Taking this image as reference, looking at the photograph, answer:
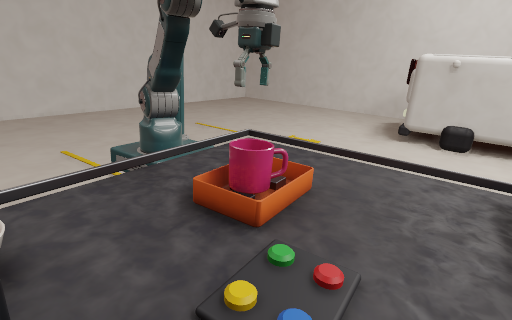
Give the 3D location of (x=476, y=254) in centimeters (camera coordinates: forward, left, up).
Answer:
(45.7, -33.6, -14.4)

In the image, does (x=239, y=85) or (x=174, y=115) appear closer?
(x=239, y=85)

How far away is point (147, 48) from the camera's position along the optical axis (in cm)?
672.7

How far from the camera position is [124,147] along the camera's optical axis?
42.32 inches

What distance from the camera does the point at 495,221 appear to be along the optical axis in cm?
56.6

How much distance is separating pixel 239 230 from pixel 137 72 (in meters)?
7.01

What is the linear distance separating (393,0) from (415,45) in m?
1.21

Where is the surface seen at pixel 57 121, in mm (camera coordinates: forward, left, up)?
(5019, 3324, 645)

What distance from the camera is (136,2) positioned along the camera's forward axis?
6273 millimetres

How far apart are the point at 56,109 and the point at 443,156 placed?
21.505ft

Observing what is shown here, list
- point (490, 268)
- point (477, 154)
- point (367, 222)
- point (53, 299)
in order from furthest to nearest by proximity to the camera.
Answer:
point (477, 154)
point (367, 222)
point (490, 268)
point (53, 299)

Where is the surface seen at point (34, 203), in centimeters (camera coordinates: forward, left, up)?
(52.1, 38.5, -7.6)

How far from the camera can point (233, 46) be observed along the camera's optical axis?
30.023ft

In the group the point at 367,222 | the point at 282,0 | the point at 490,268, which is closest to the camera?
the point at 490,268

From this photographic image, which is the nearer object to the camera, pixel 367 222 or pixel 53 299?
pixel 53 299

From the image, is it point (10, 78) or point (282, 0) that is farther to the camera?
point (282, 0)

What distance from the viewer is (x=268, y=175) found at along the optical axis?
56.5 cm

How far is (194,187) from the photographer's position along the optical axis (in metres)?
0.55

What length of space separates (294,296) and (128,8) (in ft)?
23.59

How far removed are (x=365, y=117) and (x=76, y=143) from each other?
6318mm

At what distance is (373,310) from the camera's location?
33.8cm

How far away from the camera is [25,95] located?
197.76 inches

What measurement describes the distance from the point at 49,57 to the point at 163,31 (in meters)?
5.67
